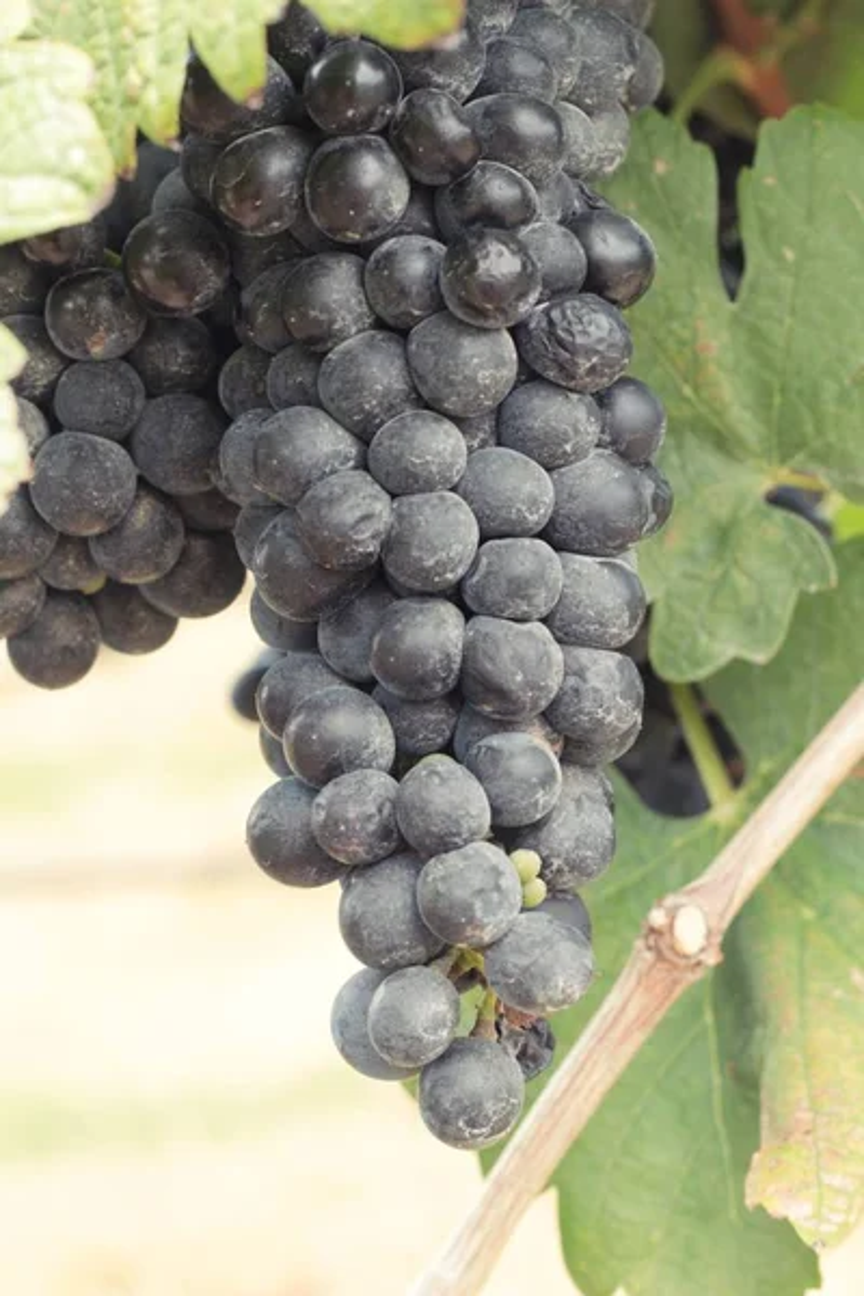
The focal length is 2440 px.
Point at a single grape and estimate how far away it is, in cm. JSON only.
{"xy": [299, 575], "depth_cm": 30.8}
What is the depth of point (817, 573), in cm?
40.1
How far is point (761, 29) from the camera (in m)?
0.45
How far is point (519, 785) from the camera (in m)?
0.29
